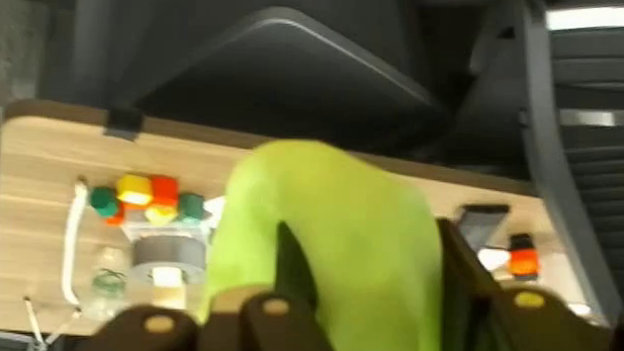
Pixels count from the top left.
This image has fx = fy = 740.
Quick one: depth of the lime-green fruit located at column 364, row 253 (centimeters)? 15.5 centimeters
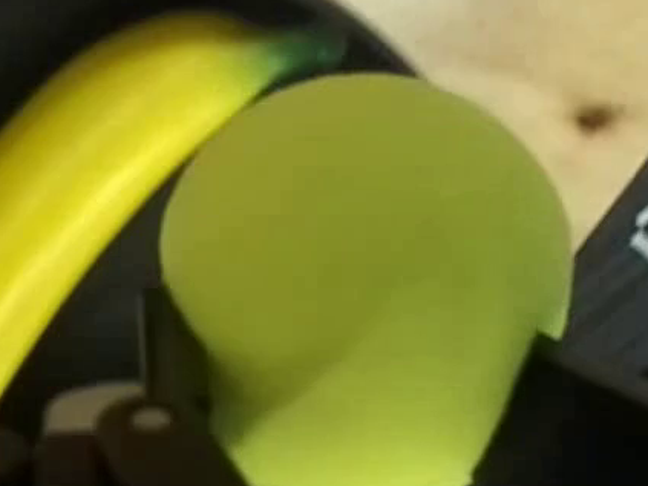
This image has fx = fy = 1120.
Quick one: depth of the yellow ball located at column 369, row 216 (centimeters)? 15.6 centimeters
